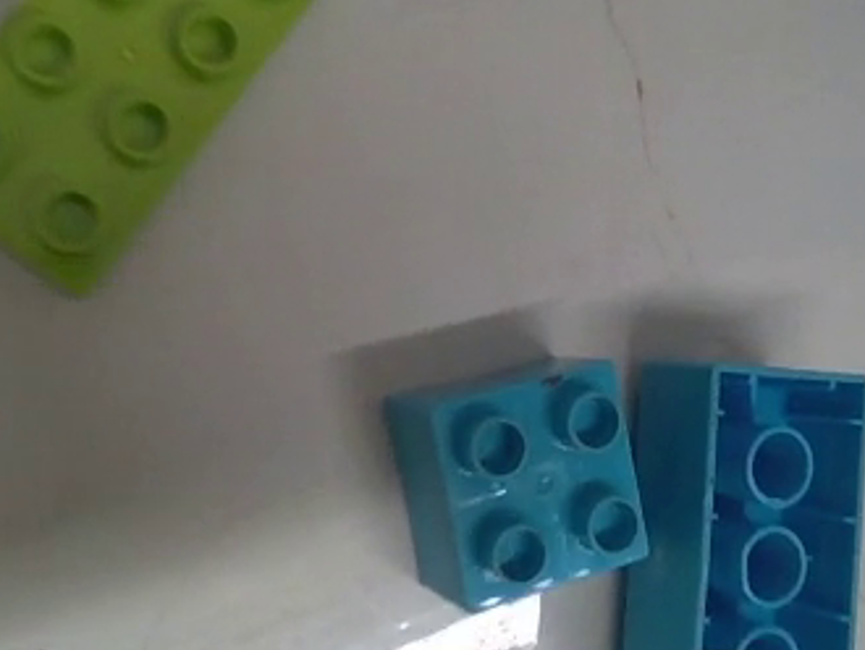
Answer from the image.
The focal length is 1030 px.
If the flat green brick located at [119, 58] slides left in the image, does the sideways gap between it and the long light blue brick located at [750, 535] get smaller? No
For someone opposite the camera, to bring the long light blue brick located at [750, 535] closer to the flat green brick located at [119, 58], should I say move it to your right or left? Right
